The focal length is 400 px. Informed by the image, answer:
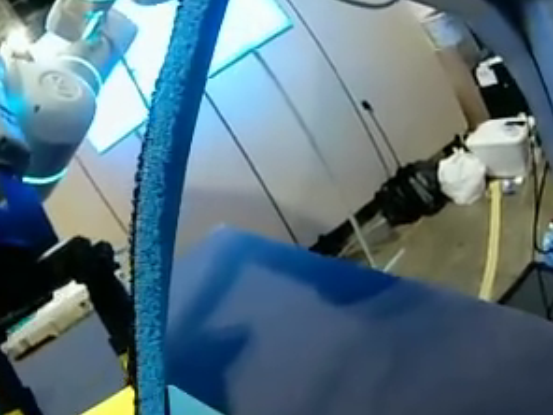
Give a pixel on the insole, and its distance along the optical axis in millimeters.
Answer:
[169, 208], 70 millimeters

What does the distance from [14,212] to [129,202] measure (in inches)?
80.65

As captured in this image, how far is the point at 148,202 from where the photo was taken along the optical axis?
68mm

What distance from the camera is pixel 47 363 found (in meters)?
0.727

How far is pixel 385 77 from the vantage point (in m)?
2.468

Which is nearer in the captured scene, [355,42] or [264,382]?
[264,382]

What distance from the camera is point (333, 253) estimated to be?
2.374m

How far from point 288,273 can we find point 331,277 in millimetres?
96

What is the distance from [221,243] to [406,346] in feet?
2.148

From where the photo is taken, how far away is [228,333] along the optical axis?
513 mm

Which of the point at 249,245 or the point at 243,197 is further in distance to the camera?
the point at 243,197

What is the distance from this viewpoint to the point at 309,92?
2.341 metres

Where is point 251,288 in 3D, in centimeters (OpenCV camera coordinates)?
(-3.7, 12.6, 61.1)

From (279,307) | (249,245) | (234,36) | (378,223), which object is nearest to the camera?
(279,307)

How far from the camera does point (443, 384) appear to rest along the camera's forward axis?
0.878 ft

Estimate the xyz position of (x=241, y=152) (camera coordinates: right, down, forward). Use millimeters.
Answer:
(-188, -309, 2213)

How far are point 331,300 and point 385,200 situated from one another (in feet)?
6.630

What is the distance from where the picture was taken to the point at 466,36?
2.247 metres
